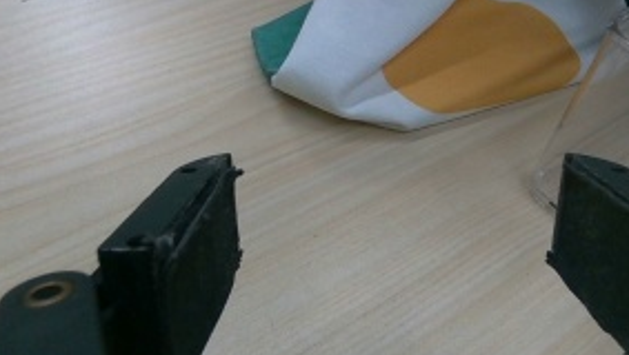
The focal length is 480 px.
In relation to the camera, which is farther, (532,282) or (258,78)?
(258,78)

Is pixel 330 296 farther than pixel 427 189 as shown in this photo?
No

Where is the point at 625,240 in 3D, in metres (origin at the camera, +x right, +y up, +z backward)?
(0.050, -0.010, -0.074)

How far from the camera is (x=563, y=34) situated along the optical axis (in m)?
0.226

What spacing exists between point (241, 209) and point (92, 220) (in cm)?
5.3

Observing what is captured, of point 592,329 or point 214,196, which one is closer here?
point 214,196

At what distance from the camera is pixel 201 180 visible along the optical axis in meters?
0.088

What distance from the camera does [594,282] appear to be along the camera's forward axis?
3.29 inches

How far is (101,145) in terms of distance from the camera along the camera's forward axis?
207 millimetres

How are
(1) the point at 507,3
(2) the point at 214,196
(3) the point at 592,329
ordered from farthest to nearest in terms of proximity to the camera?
(1) the point at 507,3
(3) the point at 592,329
(2) the point at 214,196

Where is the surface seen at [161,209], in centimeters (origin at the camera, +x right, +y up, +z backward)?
(-2.4, -0.5, -7.9)

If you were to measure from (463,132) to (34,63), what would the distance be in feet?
0.677

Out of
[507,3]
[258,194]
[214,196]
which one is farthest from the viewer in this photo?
[507,3]

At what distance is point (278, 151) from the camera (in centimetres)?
20.9

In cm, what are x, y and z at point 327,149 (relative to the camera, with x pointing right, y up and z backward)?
(0.6, 1.2, -21.0)

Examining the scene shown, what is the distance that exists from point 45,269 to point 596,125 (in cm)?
20.5

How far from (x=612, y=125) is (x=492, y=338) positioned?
0.300ft

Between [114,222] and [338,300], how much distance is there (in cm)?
8.7

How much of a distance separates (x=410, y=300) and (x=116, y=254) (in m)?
0.120

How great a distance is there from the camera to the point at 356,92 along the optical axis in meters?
0.205

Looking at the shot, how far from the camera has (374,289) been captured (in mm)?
169

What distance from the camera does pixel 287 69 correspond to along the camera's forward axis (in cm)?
20.4

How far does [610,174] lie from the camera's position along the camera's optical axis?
83 millimetres
